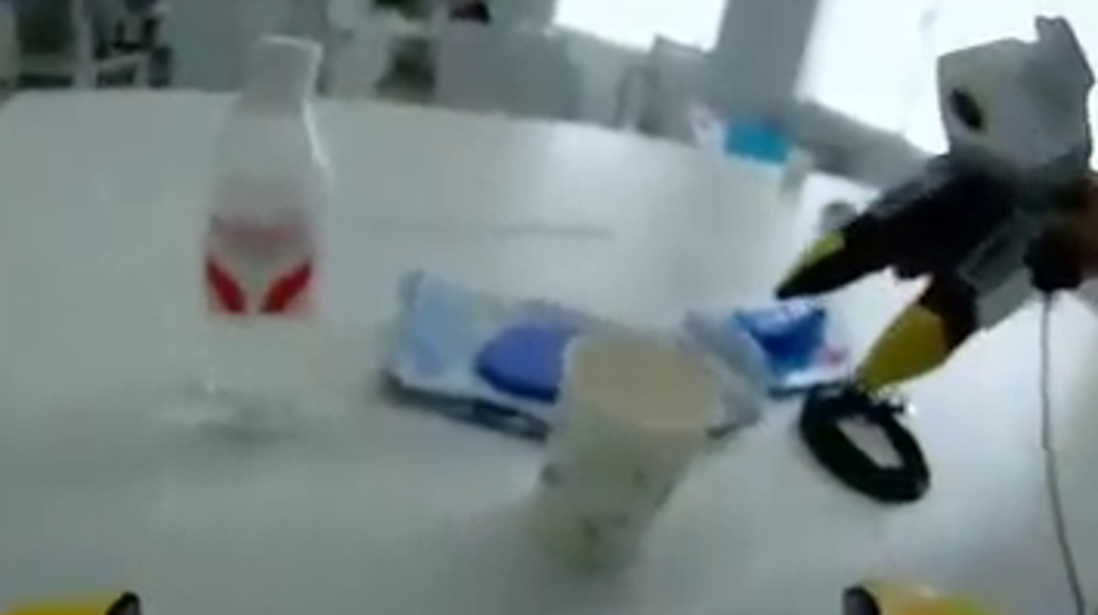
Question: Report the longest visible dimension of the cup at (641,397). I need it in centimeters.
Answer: ~10 centimetres

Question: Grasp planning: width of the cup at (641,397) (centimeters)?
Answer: ~6 centimetres

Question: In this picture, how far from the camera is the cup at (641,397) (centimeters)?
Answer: ~25 centimetres

